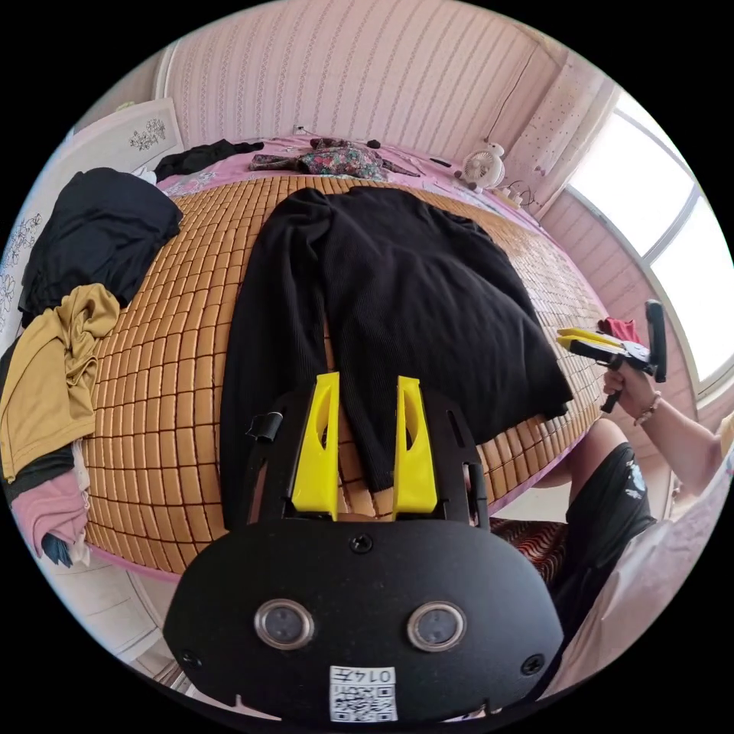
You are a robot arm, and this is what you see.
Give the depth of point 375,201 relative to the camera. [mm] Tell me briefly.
The estimated depth of point 375,201 from the camera is 415 millimetres.

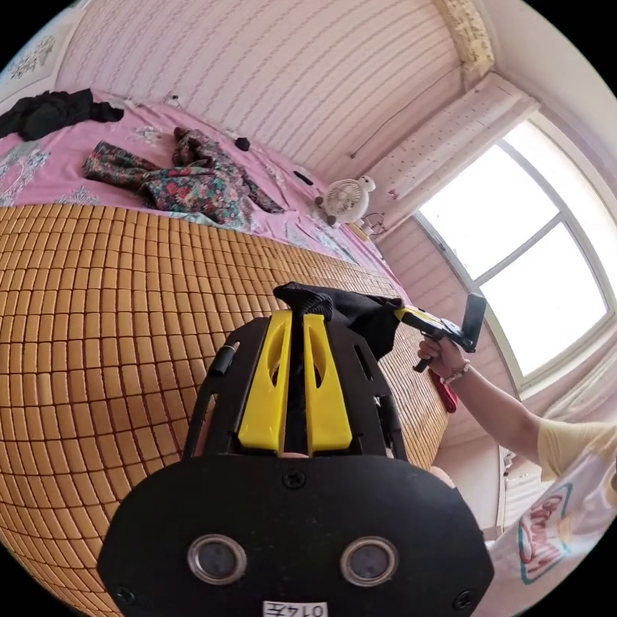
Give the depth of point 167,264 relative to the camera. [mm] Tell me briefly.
The estimated depth of point 167,264 from the camera is 324 millimetres.

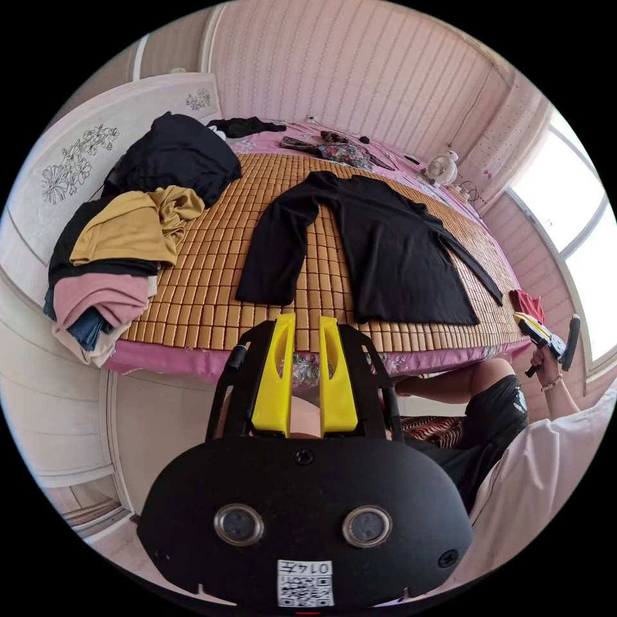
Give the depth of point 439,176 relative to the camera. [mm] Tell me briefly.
The estimated depth of point 439,176 from the camera is 815 millimetres.

